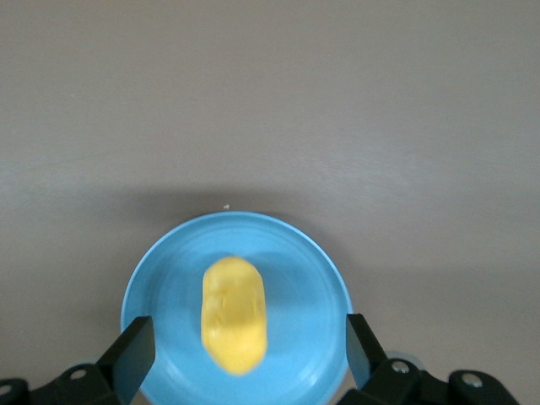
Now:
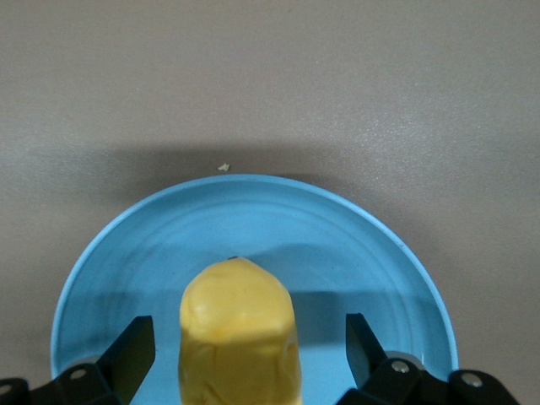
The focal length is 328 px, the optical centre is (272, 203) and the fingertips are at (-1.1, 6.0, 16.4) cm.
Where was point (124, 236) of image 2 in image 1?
[168, 245]
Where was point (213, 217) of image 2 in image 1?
[220, 235]
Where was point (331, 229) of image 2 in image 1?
[287, 243]
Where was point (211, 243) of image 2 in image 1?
[218, 249]
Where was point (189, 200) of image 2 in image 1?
[205, 225]
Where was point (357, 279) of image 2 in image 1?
[300, 270]
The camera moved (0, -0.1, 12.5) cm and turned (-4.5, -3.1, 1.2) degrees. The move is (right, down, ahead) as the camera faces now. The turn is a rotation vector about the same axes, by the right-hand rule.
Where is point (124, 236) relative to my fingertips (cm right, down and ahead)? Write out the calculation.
Match in image 1: (168, 245)
Lens distortion: small
Corrected for the turn = (168, 245) rotated by (4.5, 3.1, -1.2) degrees = (188, 221)
Parallax in x = 188 − 124 = 64 px
Pixels from centre = 188 − 272 = -84 px
Depth = (focal length × move right − pixels from centre × move ahead) ÷ parallax = (328 × 0 − (-84) × 12.5) ÷ 64 = (0 − (-1050)) ÷ 64 = 1050 ÷ 64 = 16.4 cm
Right of the camera = (x − centre x) × depth ÷ focal length = (124 − 272) × 16.4 ÷ 328 = -7.4 cm
Down from the camera = (y − centre y) × depth ÷ focal length = (236 − 203) × 16.4 ÷ 328 = 1.6 cm
From the fingertips = (right, down, depth) − fingertips = (-7.4, 1.6, 16.4) − (-1.1, 6.0, 16.4) = (-6.3, -4.4, 0.0) cm
Between the fingers? no
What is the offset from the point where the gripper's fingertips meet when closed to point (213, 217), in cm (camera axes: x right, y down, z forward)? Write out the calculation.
Match in image 1: (220, 235)
Lens distortion: small
Corrected for the turn = (220, 235) rotated by (4.5, 3.1, -1.2) degrees = (239, 210)
Parallax in x = 239 − 213 = 26 px
Pixels from centre = 239 − 272 = -33 px
Depth = (focal length × move right − pixels from centre × move ahead) ÷ parallax = (328 × 0 − (-33) × 12.5) ÷ 26 = (0 − (-412.5)) ÷ 26 = 412.5 ÷ 26 = 15.9 cm
Right of the camera = (x − centre x) × depth ÷ focal length = (213 − 272) × 15.9 ÷ 328 = -2.9 cm
Down from the camera = (y − centre y) × depth ÷ focal length = (217 − 203) × 15.9 ÷ 328 = 0.7 cm
From the fingertips = (right, down, depth) − fingertips = (-2.9, 0.7, 15.9) − (-1.1, 6.0, 16.4) = (-1.8, -5.3, -0.5) cm
Between the fingers? no
